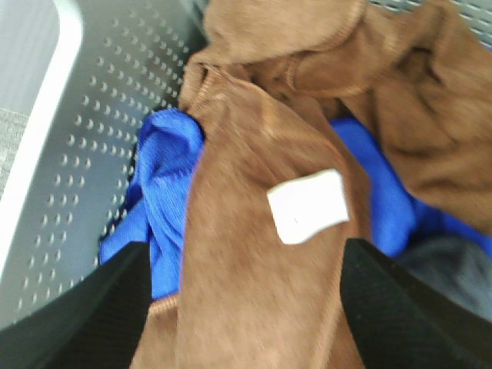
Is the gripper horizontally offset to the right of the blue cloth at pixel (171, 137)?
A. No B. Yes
B
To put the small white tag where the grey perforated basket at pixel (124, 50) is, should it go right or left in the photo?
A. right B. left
B
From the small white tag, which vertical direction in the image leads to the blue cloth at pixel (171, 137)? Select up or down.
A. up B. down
A
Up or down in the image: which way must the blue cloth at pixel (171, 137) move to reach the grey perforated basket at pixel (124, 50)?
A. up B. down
A
